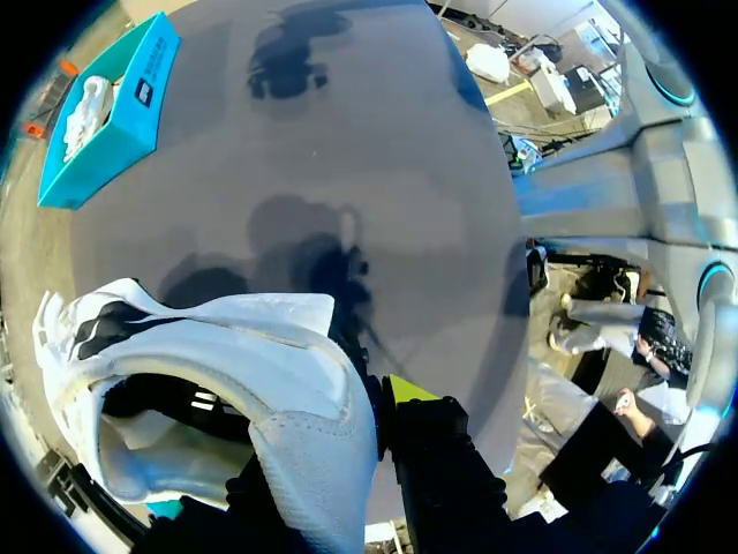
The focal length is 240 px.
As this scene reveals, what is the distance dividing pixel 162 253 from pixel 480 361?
1.943ft

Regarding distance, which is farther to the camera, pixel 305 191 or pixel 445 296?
pixel 445 296

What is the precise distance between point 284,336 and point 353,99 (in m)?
0.395

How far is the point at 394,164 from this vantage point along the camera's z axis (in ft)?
1.129

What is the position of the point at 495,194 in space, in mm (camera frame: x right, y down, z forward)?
(235, -162, 383)

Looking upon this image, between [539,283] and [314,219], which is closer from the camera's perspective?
[314,219]

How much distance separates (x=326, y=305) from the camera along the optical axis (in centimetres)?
12.1

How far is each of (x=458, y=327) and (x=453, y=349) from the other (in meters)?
0.040

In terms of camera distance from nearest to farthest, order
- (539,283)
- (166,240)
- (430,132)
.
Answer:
(166,240)
(430,132)
(539,283)

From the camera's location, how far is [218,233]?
30.5cm

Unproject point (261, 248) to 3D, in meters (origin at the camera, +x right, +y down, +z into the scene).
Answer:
(-0.150, -0.048, 0.321)

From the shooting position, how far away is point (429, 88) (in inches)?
13.32

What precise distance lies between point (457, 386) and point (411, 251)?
26.7 centimetres

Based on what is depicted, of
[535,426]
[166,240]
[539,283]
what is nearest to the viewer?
[166,240]

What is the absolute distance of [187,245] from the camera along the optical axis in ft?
0.972

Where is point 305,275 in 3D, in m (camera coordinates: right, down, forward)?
(-0.088, -0.010, 0.337)

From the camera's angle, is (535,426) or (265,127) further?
(535,426)

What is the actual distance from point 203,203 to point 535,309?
70.93 inches

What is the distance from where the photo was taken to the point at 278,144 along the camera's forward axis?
0.307 metres

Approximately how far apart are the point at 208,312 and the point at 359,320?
0.268 meters

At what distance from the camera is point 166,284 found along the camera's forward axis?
29.3cm

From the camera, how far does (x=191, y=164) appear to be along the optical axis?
0.923ft

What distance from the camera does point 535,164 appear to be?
0.654 m
